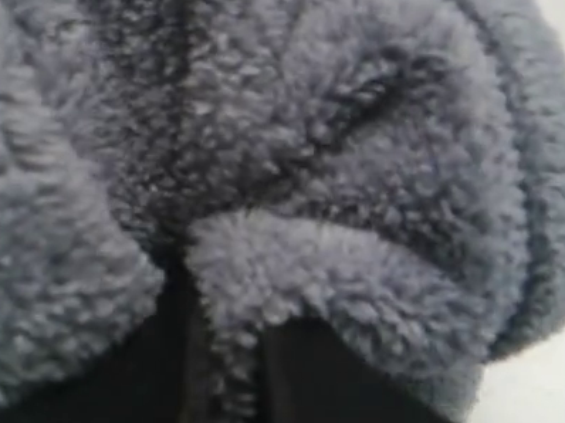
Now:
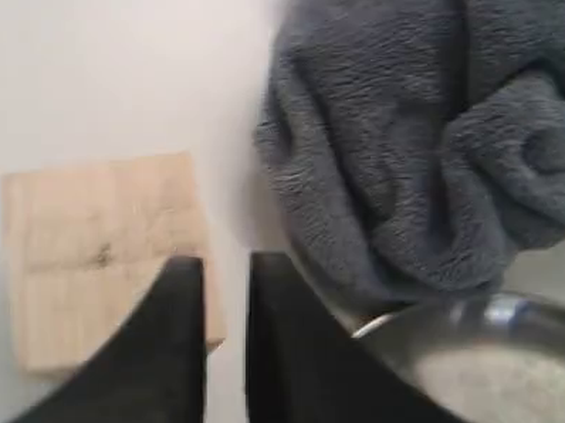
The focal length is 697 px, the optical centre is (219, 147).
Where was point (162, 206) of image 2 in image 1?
out of view
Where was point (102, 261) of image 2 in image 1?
out of view
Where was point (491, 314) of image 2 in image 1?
out of view
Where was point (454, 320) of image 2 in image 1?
out of view
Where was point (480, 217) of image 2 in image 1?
out of view
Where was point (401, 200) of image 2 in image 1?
out of view
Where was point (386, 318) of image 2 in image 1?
out of view
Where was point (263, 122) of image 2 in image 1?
out of view
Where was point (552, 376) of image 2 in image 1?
out of view
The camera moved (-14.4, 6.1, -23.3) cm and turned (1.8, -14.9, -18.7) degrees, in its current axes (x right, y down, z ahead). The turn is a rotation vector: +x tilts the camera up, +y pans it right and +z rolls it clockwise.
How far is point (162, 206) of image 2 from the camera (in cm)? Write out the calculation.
In image 1: out of view, so can't triangulate
Depth ≈ 28.6 cm
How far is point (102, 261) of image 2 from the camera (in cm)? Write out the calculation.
In image 1: out of view, so can't triangulate
Depth ≈ 27.5 cm
